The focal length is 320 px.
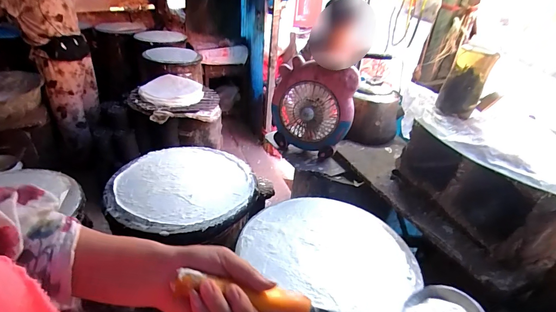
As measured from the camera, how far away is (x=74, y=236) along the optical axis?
0.328 metres

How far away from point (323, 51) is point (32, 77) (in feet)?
6.020

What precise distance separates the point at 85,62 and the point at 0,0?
48.1 centimetres

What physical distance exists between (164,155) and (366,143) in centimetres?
66.2

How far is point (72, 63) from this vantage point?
1963 millimetres

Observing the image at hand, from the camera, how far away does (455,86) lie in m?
0.812

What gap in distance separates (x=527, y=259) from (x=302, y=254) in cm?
49.5

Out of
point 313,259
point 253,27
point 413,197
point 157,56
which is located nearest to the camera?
point 313,259

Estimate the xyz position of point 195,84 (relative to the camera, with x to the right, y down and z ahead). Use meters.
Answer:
(-0.514, -0.446, 1.986)

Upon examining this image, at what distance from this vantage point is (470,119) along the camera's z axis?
2.634 ft

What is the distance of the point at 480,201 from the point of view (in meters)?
0.726

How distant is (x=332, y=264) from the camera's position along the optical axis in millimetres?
643

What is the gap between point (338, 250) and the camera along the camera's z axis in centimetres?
67.3

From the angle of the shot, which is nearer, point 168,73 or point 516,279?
point 516,279

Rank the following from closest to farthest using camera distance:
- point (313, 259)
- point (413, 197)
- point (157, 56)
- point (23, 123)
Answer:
point (313, 259) → point (413, 197) → point (23, 123) → point (157, 56)

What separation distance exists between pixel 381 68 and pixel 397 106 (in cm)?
100.3

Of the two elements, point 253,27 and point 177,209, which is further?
point 253,27

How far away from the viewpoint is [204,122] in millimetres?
1870

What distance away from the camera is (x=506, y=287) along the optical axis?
2.098 feet

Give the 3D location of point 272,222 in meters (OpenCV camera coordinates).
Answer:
(-0.013, 0.154, 0.737)

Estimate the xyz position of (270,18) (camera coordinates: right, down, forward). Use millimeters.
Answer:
(-60, -1128, 2605)

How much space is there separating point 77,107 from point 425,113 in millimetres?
2191

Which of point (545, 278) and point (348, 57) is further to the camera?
point (348, 57)
